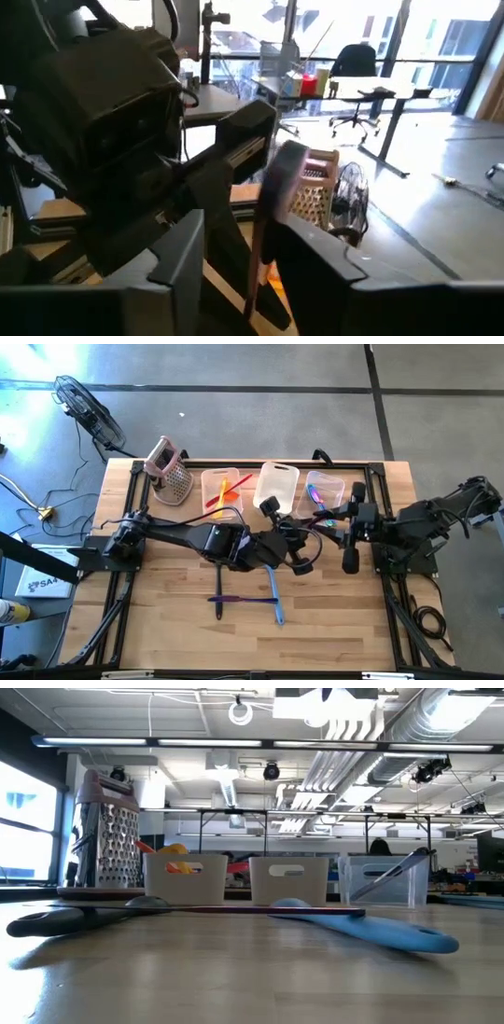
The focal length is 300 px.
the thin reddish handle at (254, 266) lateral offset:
0.5 centimeters right
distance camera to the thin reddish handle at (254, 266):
11.2 centimeters
